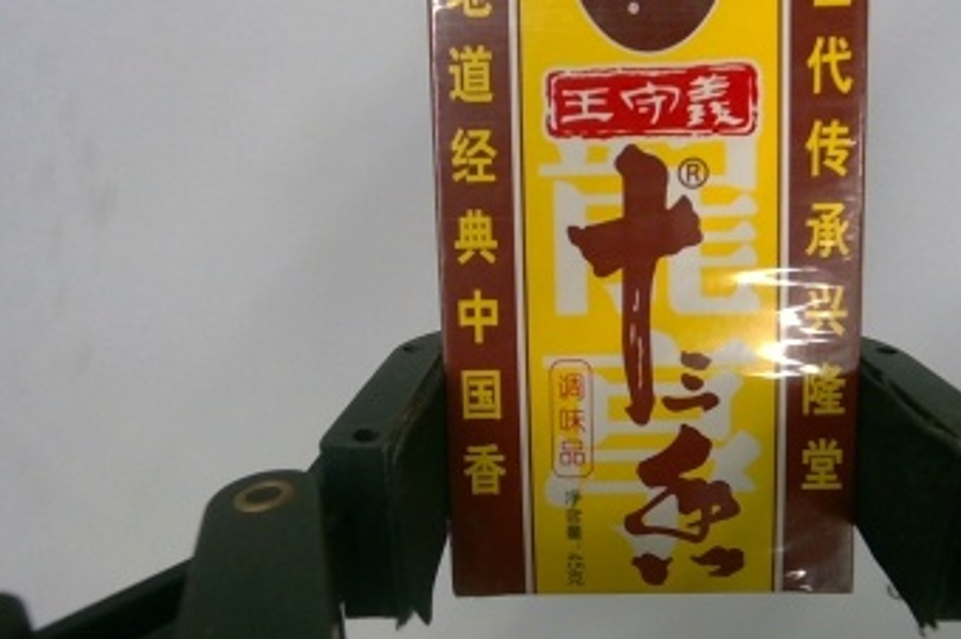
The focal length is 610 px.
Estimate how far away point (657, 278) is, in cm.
7.5
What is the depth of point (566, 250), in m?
0.075
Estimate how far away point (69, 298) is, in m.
0.215
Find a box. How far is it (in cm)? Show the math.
Position in the image: (648, 120)
Endpoints: (442, 296), (860, 296)
Apparent size = 860 - 442 = 418 px
True size ≈ 5.1 cm
Distance = focal length · true size / apparent size = 610 · 5.1 / 418 = 7.4 cm
